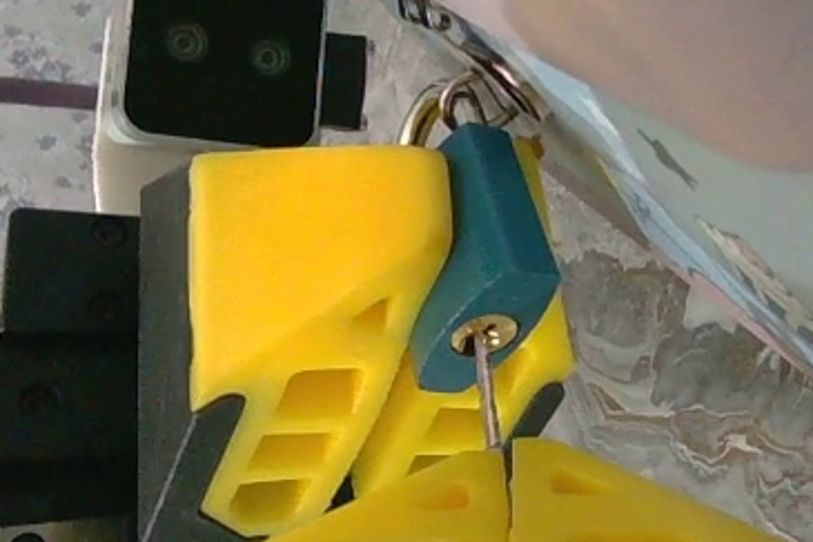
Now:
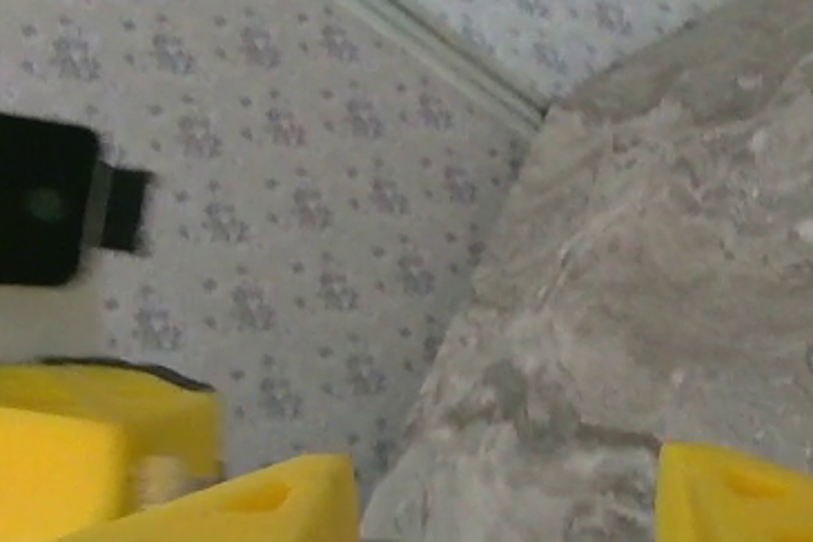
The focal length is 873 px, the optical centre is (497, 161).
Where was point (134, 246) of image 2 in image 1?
moved
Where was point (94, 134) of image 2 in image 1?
moved
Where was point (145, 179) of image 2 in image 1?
moved
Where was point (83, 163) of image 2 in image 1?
moved
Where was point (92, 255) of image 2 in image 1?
moved
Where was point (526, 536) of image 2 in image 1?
hidden
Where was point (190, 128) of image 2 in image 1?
out of view
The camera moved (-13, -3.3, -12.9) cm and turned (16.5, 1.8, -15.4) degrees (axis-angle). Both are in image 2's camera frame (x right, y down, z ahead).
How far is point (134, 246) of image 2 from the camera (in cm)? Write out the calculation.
In image 1: it moved, so can't triangulate
Estimated depth: about 23.4 cm
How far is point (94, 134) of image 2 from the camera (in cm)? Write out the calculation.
In image 1: it moved, so can't triangulate
Estimated depth: about 21.5 cm
